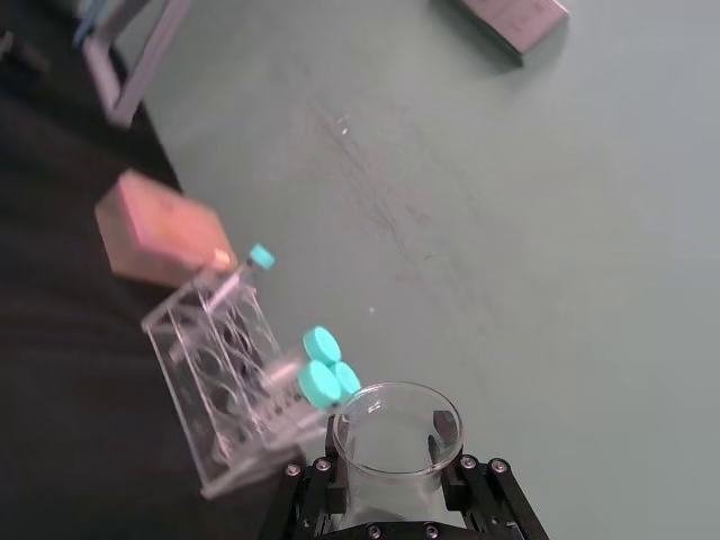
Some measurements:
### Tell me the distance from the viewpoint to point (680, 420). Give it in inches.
21.5 inches.

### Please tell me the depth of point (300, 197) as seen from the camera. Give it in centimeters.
85.0 centimeters.

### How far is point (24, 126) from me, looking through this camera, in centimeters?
40.6 centimeters.

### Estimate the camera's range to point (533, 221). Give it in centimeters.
66.3 centimeters.

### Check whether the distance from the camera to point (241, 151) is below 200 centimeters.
Yes.

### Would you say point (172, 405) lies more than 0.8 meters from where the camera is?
No.

